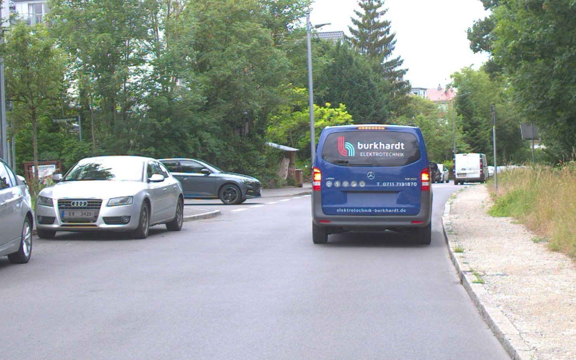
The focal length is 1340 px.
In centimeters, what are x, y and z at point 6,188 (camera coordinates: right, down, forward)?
(-325, 9, 1551)

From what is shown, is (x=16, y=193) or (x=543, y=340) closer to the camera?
(x=543, y=340)

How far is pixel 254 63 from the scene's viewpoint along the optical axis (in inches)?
2101

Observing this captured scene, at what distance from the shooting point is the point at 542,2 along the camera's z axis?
35.9 m

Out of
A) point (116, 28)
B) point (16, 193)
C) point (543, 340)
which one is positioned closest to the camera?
point (543, 340)

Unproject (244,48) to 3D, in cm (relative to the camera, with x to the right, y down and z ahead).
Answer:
(-174, -530, 5436)

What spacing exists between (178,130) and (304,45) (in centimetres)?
947

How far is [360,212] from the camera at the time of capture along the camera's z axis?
789 inches

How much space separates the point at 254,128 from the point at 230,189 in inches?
793

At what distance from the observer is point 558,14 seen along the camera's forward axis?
34.7m

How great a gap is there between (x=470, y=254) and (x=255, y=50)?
37.2 metres

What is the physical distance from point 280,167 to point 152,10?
1555 cm

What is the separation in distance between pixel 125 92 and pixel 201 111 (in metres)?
3.25

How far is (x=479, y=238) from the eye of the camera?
70.0ft

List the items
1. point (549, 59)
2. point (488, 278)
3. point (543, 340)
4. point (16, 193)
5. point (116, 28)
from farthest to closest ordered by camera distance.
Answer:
point (116, 28)
point (549, 59)
point (16, 193)
point (488, 278)
point (543, 340)

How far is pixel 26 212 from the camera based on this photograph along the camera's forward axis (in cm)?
1633

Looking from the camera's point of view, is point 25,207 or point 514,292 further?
point 25,207

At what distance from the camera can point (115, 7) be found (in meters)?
50.8

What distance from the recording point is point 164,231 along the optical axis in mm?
24895

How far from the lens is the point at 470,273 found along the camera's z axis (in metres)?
15.5

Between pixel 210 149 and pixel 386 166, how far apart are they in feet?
108

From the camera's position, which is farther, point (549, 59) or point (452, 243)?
point (549, 59)

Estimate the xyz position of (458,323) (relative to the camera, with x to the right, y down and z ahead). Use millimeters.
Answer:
(1504, 1262, 11828)
